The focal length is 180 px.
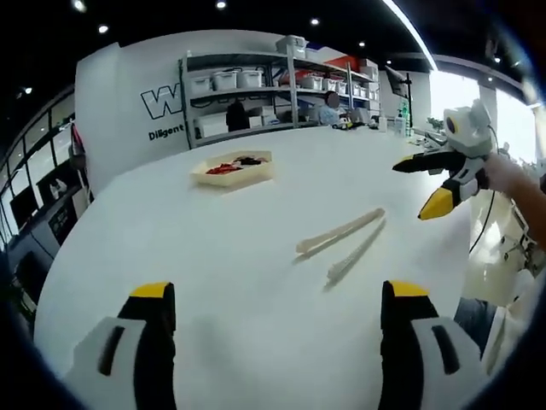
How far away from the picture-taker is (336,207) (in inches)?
10.31

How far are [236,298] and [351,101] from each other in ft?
12.480

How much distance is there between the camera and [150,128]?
187.1 cm

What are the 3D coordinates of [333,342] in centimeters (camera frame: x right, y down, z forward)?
(4.2, 10.1, 9.9)

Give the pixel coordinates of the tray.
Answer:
[234,168]

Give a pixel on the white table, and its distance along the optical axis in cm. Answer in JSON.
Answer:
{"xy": [171, 247], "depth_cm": 20.8}

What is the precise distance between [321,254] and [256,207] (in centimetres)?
13.6

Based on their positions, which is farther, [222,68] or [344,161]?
[222,68]

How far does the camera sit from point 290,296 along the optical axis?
14.2 cm

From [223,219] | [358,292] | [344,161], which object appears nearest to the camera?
[358,292]

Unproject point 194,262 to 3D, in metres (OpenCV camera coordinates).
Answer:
(-0.094, 0.065, 0.184)

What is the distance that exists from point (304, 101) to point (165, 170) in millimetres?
3010

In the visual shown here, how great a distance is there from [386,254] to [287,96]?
3.183 metres

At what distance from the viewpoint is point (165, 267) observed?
175 mm

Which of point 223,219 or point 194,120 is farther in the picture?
point 194,120

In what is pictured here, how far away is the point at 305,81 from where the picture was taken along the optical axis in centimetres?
244.9

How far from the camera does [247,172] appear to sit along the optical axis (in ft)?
1.176

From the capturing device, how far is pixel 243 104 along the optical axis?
97.14 inches

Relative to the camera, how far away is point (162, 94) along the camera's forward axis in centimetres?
177.3
